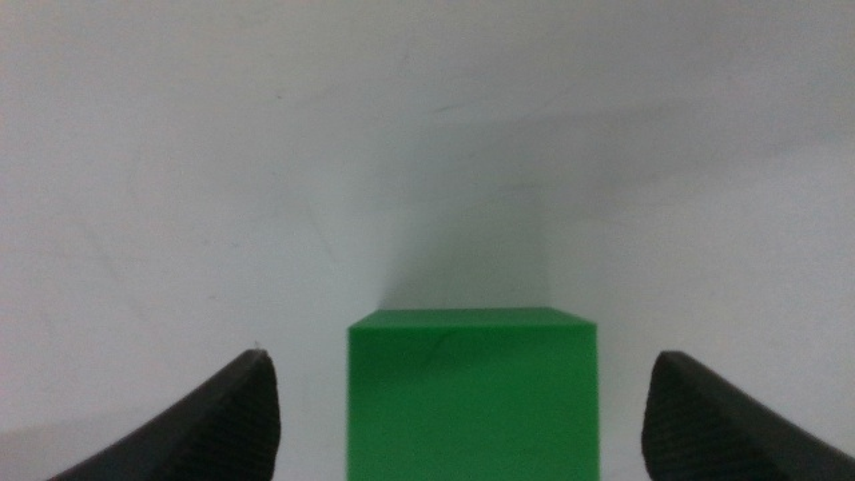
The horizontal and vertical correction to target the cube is 0.2 centimeters to the right and 0.5 centimeters up.
